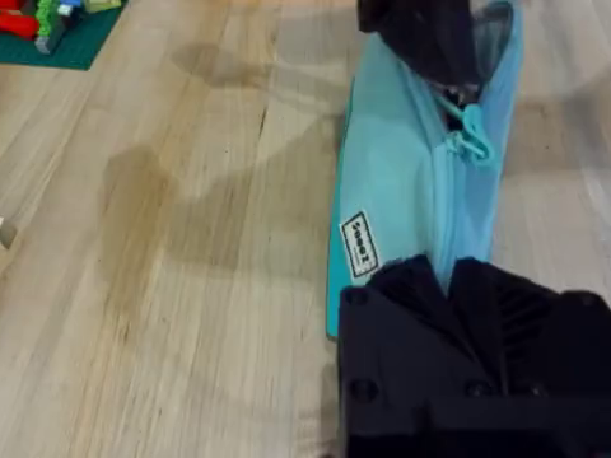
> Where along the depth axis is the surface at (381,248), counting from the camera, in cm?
The camera is 22.4 cm from the surface at (381,248).
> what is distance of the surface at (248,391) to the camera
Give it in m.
It's roughly 0.246 m from the lens.
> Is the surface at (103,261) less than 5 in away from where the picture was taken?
No
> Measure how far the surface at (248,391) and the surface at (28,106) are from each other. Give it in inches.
Estimated: 11.0 in.
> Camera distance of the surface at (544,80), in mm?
I'd say 360 mm.
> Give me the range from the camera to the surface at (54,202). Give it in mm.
The camera is 316 mm from the surface at (54,202).
